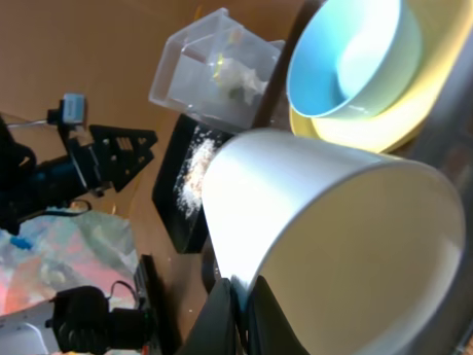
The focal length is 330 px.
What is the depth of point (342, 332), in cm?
13.7
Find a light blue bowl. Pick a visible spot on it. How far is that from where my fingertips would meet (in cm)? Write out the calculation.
Where the fingertips would meet: pixel (234, 306), depth ≈ 9.5 cm
Light blue bowl: pixel (356, 57), depth ≈ 31.1 cm
Ahead = object depth − fingertip depth = 31.1 − 9.5 = 21.6 cm
Right of the fingertips ≈ 11.3 cm
Down from the fingertips ≈ -15.3 cm
Straight-line distance = √(ahead² + right² + down²) = √(21.6² + 11.3² + (-15.3)²) = 28.8 cm
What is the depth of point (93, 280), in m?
1.12
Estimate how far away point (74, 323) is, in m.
0.47
